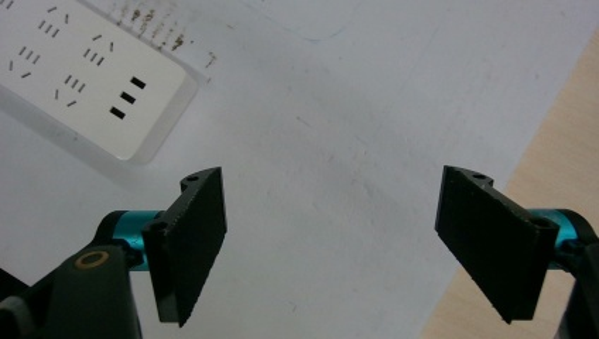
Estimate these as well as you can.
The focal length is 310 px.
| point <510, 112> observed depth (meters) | 0.27 |
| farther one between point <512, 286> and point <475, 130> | point <475, 130> |
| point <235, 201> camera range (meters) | 0.26 |
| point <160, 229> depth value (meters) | 0.07 |
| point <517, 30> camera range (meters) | 0.28 |
